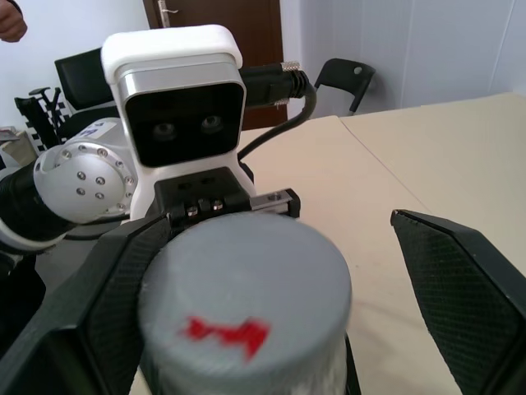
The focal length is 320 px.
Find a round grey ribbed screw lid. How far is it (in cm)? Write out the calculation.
Location: (264, 271)
Edge pixels: (140, 304), (349, 304)
Apparent span = 349 − 140 = 209 px
True span ≈ 4.9 cm
Distance from the camera = focal length × true span ÷ apparent span = 320 × 4.9 ÷ 209 = 7.5 cm
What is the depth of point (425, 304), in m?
0.082
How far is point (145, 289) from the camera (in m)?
0.078
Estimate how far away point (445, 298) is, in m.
0.074
